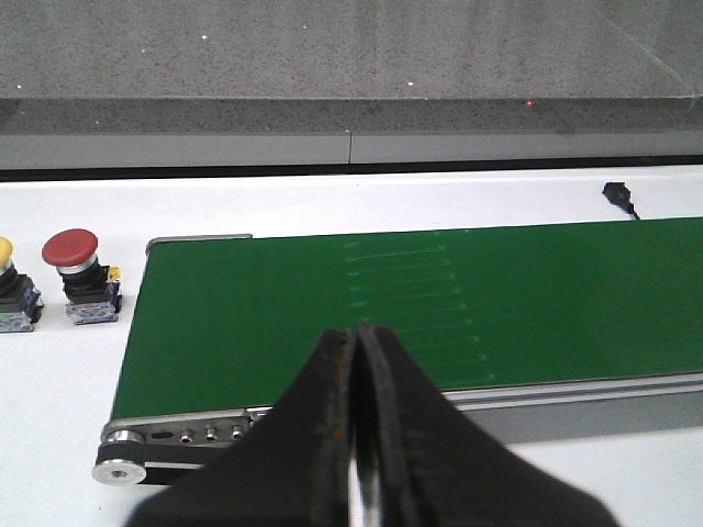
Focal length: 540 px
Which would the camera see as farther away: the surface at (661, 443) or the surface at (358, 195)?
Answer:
surface at (358, 195)
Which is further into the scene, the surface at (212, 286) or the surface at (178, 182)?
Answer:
surface at (178, 182)
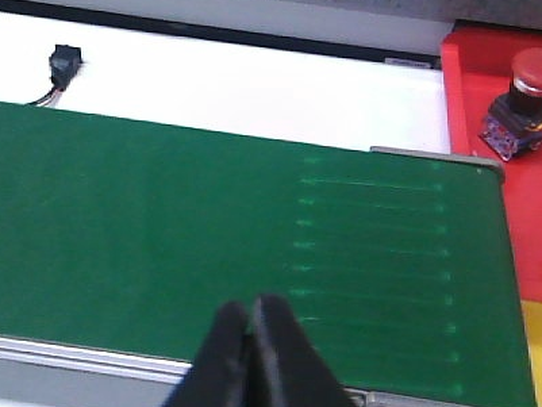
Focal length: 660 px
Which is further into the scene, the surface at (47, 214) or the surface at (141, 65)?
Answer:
surface at (141, 65)
